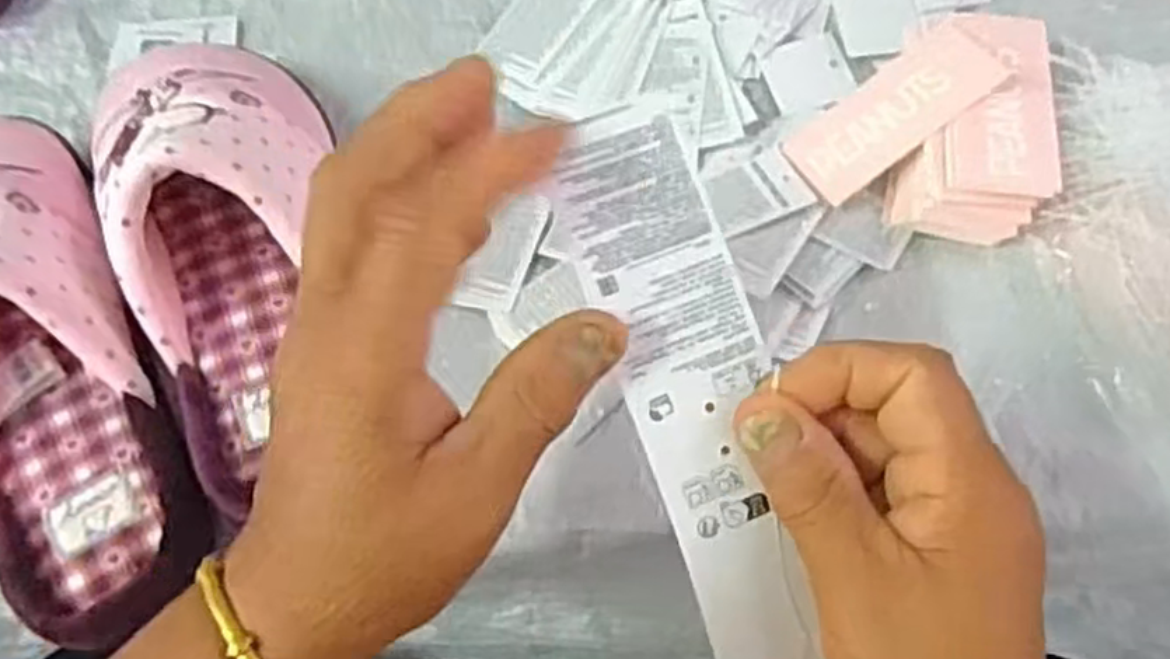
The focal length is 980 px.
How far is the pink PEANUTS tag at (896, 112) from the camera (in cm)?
44.1
